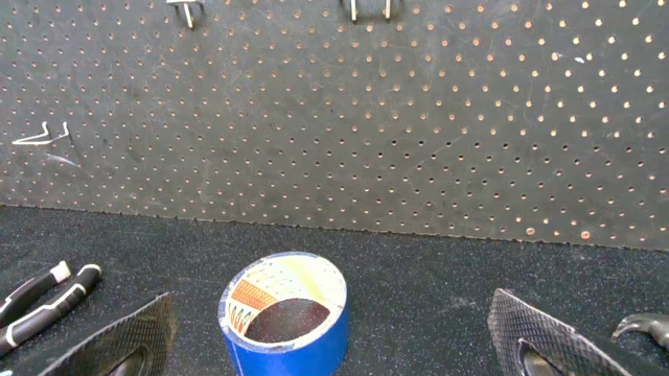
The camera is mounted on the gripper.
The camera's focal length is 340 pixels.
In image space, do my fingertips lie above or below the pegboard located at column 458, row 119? below
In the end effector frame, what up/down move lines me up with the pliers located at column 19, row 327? down 15.1cm
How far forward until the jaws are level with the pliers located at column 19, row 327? approx. 11.0cm
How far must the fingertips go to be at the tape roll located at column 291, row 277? approx. 19.0cm
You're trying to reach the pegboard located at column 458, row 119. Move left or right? right
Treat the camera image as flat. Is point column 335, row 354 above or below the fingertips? below
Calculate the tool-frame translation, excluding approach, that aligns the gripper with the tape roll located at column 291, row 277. left 3.7cm, then down 12.2cm
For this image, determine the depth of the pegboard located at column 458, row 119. approx. 31.5cm
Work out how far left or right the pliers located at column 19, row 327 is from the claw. left 25.3cm
